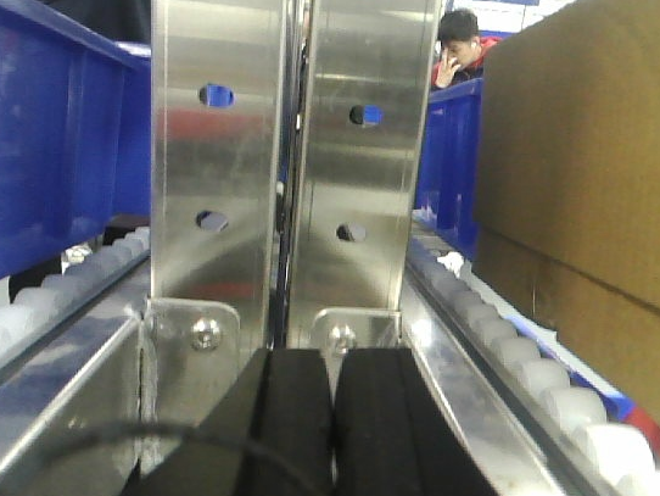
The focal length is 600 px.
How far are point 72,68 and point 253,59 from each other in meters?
0.273

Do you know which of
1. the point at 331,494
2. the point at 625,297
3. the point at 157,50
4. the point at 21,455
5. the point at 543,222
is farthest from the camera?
the point at 543,222

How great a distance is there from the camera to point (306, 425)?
8.6cm

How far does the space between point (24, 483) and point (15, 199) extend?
292 millimetres

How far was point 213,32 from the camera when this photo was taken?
213 mm

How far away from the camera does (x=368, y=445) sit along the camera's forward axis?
0.255ft

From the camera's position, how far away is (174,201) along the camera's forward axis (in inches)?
9.26

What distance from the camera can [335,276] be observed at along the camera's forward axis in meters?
0.254

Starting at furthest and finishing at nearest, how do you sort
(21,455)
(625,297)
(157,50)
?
(625,297), (157,50), (21,455)

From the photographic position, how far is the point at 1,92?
0.338 m

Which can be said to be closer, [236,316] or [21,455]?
[21,455]

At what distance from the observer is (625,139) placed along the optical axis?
0.283 m

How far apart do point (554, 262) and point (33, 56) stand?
347mm

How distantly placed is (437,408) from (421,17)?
17.3cm

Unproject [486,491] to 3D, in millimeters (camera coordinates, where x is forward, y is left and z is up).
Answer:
(71, -18, -28)

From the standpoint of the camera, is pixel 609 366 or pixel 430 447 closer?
pixel 430 447

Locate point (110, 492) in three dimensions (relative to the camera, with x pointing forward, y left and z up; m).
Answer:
(0.179, 0.064, -0.071)

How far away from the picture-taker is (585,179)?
12.77 inches

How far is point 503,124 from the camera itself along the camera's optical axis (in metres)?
0.460

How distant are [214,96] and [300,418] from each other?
0.547 feet

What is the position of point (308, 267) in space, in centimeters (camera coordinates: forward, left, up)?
(25.3, 0.9, -0.8)

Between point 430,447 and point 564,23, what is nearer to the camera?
point 430,447

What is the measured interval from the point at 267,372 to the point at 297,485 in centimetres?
3.0
